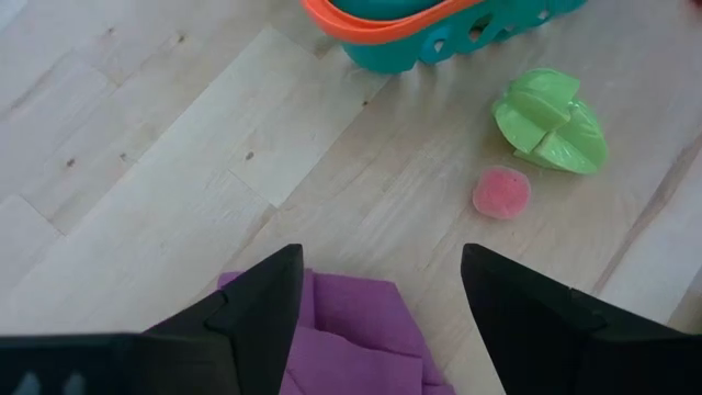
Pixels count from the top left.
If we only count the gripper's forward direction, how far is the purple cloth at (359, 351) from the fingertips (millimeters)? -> 51 mm.
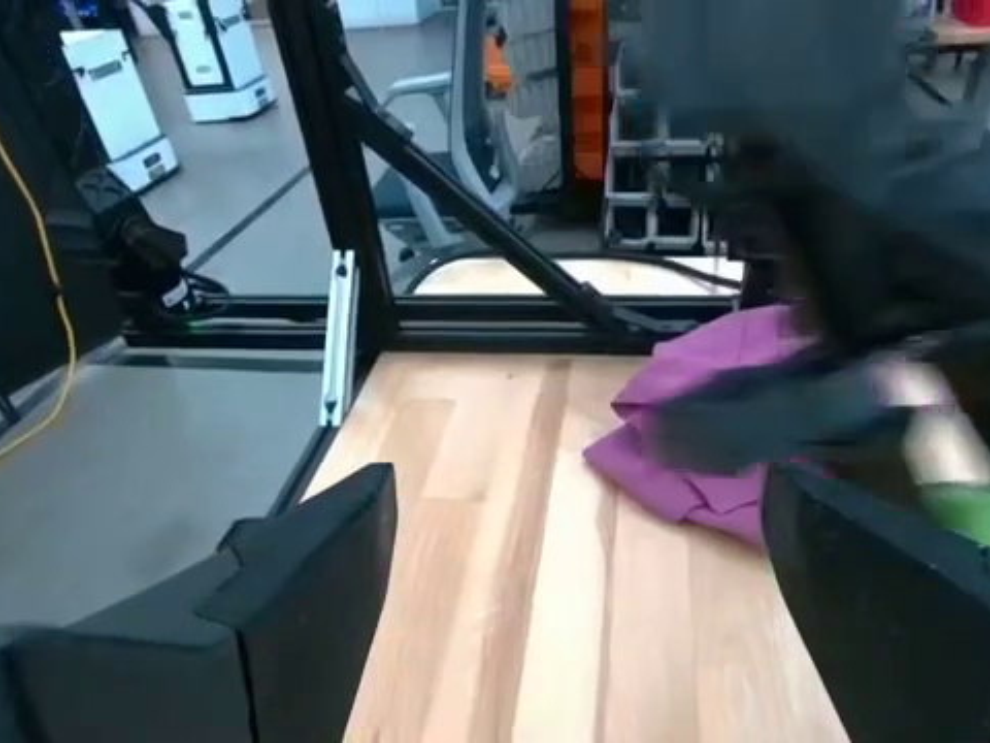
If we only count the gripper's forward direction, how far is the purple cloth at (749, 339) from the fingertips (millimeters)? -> 374 mm.
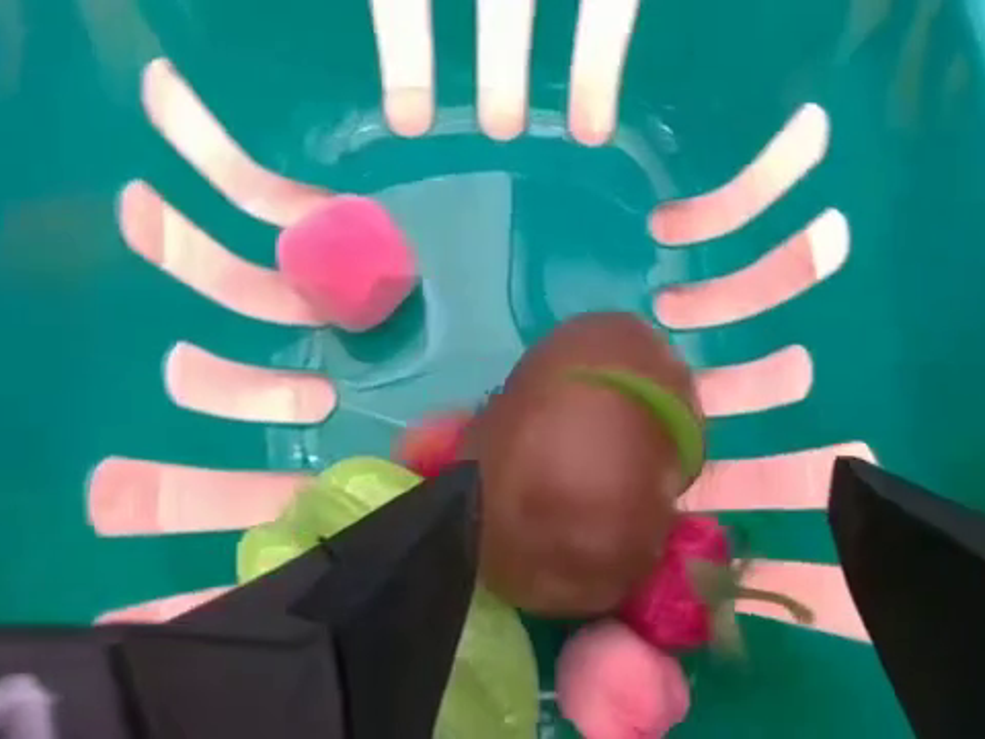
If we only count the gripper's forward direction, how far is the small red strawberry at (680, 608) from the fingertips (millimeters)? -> 21 mm.
